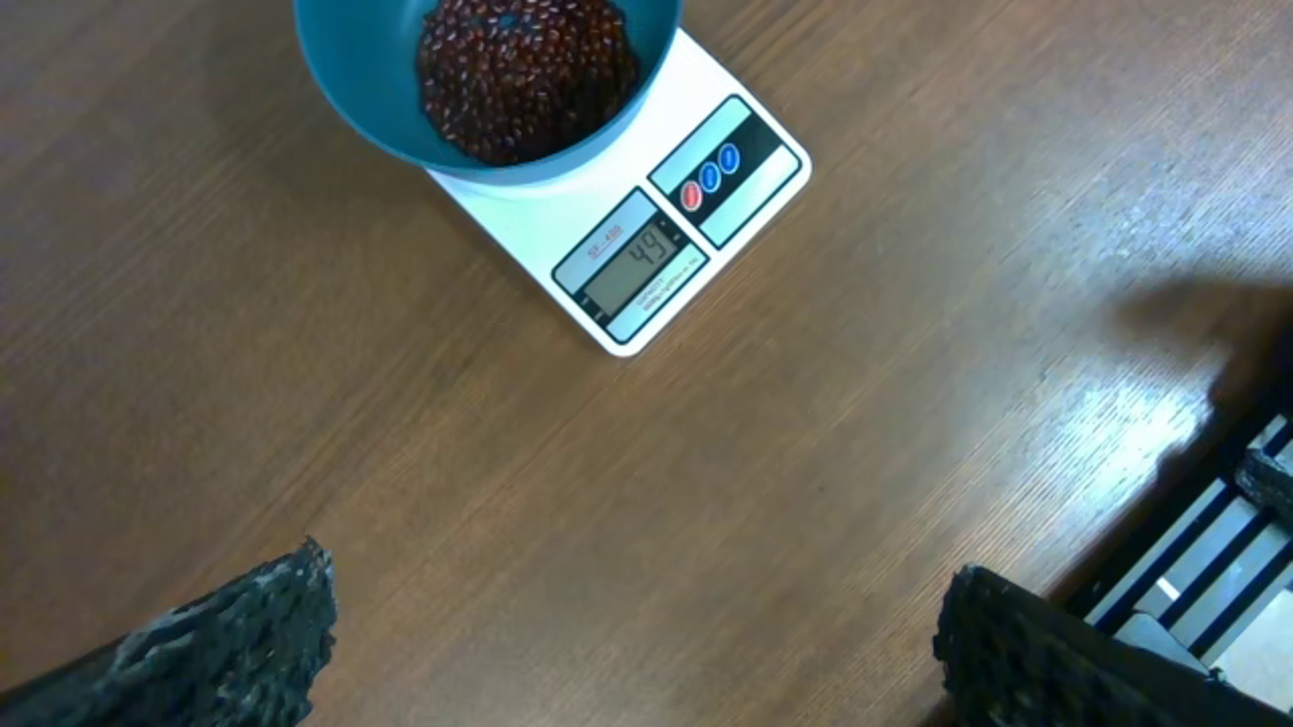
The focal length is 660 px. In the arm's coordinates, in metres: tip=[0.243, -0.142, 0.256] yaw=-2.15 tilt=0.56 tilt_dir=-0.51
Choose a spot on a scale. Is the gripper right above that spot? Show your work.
Scale: at (738, 150)
Where the gripper would land: (667, 478)
Error right in the image ≈ 0.039 m
Error up in the image ≈ 0.176 m
Image right, in the arm's axes = (cos(yaw), sin(yaw)) = (cos(-2.15), sin(-2.15)) = (-0.547, -0.837)
Image up, in the arm's axes = (-sin(yaw), cos(yaw)) = (0.837, -0.547)
Move = error right × image right + error up × image up = 0.039 × (-0.547, -0.837) + 0.176 × (0.837, -0.547) = (0.126, -0.129) m
Target = tip + move = (0.243, -0.142) + (0.126, -0.129) = (0.369, -0.271) m
Distance to move = √(0.126² + (-0.129)²) = 0.180 m
Lined up (within 0.02 m)? 0.180 ≥ 0.02, so no
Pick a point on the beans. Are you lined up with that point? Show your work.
Beans: at (522, 63)
Where the gripper would land: (667, 478)
Error right in the image ≈ -0.075 m
Error up in the image ≈ 0.213 m
Image right, in the arm's axes = (cos(yaw), sin(yaw)) = (cos(-2.15), sin(-2.15)) = (-0.547, -0.837)
Image up, in the arm's axes = (-sin(yaw), cos(yaw)) = (0.837, -0.547)
Move = error right × image right + error up × image up = -0.075 × (-0.547, -0.837) + 0.213 × (0.837, -0.547) = (0.219, -0.054) m
Target = tip + move = (0.243, -0.142) + (0.219, -0.054) = (0.462, -0.196) m
Distance to move = √(0.219² + (-0.054)²) = 0.226 m
Lined up (within 0.02 m)? 0.226 ≥ 0.02, so no
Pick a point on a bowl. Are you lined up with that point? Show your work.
Bowl: at (360, 97)
Where the gripper would land: (667, 478)
Error right in the image ≈ -0.138 m
Error up in the image ≈ 0.175 m
Image right, in the arm's axes = (cos(yaw), sin(yaw)) = (cos(-2.15), sin(-2.15)) = (-0.547, -0.837)
Image up, in the arm's axes = (-sin(yaw), cos(yaw)) = (0.837, -0.547)
Move = error right × image right + error up × image up = -0.138 × (-0.547, -0.837) + 0.175 × (0.837, -0.547) = (0.222, 0.020) m
Target = tip + move = (0.243, -0.142) + (0.222, 0.020) = (0.465, -0.122) m
Distance to move = √(0.222² + 0.020²) = 0.223 m
Lined up (within 0.02 m)? 0.223 ≥ 0.02, so no
